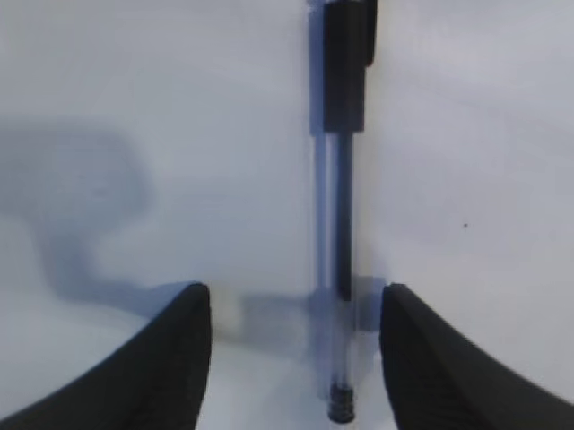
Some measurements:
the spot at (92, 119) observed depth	10 cm
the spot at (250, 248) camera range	11 cm
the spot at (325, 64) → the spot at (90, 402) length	8 cm
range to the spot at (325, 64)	10 cm
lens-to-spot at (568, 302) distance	13 cm
